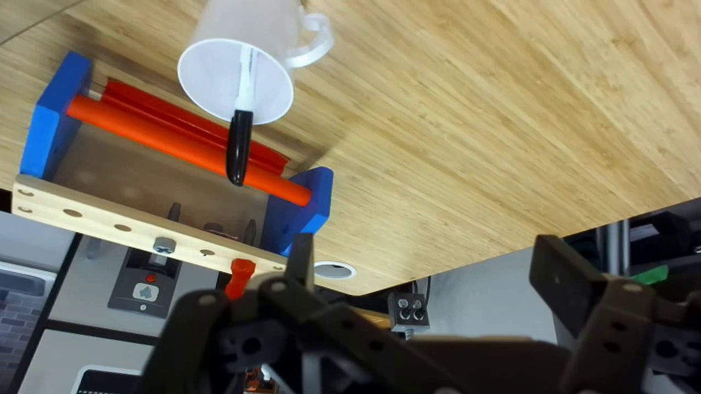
1. From the camera, how far is the marker at (241, 117)?
approx. 28 centimeters
2. Estimate how far from the lens the surface at (90, 142) is.
approx. 41 centimeters
3. i need the depth for the mug at (241, 25)
approx. 23 centimeters
4. Tell me how far into the scene the surface at (282, 145) sits, measured from the camera.
approx. 44 centimeters
5. Tell me the distance between the camera and the surface at (348, 245).
approx. 68 centimeters
6. Which of the surface at (513, 203) or the surface at (326, 376) is the shorter distance from the camera?
the surface at (326, 376)
7. How far away from the viewer does the surface at (233, 340) sit?
approx. 11 centimeters
